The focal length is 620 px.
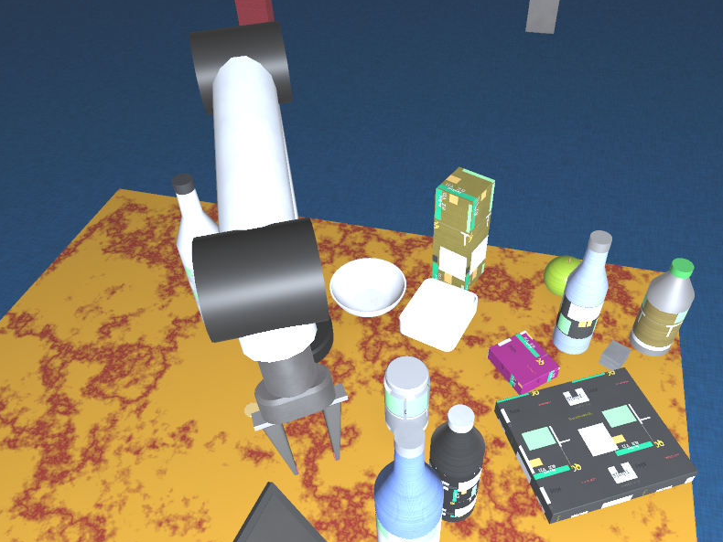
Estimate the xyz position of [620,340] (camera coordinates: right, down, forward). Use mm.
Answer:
(433, 116, 1036)

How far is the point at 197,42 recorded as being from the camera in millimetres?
752

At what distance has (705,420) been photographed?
1.662m

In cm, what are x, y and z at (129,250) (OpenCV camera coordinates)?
(-46.7, -4.1, 125.4)

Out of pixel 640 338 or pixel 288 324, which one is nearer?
pixel 288 324

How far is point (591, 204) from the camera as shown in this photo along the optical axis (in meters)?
2.320

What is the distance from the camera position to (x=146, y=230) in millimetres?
1296

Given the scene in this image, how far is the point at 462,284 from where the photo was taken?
110.9cm

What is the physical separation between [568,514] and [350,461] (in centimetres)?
30.4

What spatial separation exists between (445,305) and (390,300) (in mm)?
98

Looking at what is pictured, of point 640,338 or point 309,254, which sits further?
point 640,338

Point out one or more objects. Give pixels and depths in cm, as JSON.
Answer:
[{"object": "bowl", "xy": [368, 287], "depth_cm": 114.5}, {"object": "tray", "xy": [438, 314], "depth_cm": 109.1}, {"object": "block", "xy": [614, 356], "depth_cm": 98.4}, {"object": "bottle", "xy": [458, 462], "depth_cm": 72.8}]

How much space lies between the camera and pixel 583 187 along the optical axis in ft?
7.847

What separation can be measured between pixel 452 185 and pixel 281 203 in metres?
0.455

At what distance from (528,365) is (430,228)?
1.327 metres

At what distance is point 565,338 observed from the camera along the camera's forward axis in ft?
3.292

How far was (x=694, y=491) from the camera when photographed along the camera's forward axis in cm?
152.7

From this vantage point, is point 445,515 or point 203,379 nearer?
point 445,515
